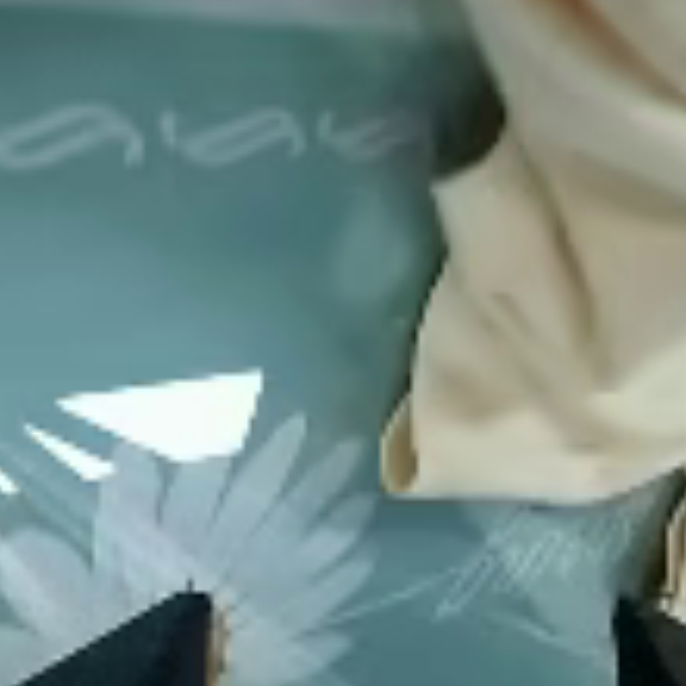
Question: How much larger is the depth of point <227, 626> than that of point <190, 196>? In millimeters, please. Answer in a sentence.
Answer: The additional distance from the camera to point <227, 626>, beyond point <190, 196>, is 57 mm.

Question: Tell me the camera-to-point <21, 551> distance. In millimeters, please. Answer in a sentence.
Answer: The camera is separated from point <21, 551> by 248 mm.

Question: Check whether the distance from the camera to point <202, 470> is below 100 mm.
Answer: No.

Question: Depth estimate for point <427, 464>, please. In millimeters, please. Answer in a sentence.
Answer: Relative to the camera, point <427, 464> sits at a depth of 309 mm.

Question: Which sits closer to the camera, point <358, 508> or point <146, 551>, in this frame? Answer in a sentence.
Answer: Looking at point <358, 508> and point <146, 551>, what sits nearer the lens is point <146, 551>.

